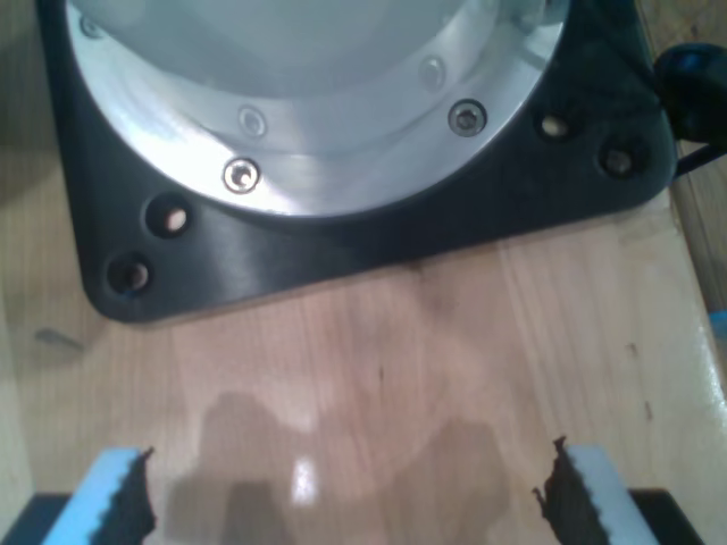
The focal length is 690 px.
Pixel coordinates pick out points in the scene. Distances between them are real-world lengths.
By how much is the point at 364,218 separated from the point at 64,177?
8.3 cm

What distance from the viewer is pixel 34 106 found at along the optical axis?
185 mm

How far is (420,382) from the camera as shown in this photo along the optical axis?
16.7 cm

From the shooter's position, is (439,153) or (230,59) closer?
(230,59)

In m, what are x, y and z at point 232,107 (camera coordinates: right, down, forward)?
(-0.022, -0.028, 0.115)

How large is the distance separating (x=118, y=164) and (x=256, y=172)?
41 millimetres

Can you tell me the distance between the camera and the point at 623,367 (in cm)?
16.5

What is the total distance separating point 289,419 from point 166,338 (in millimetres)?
37

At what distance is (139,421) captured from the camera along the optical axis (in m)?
0.17

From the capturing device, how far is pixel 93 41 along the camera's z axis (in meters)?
0.17

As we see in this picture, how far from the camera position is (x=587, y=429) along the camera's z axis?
0.537 feet

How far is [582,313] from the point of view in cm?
16.7

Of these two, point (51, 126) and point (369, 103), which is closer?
point (369, 103)

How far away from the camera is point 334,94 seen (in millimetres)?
108

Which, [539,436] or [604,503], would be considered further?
[539,436]

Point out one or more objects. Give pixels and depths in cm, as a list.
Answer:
- black base plate (342, 244): 15.9 cm

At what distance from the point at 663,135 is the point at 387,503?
10.9 cm

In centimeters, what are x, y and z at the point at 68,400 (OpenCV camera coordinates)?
(-7.4, 3.1, 17.6)
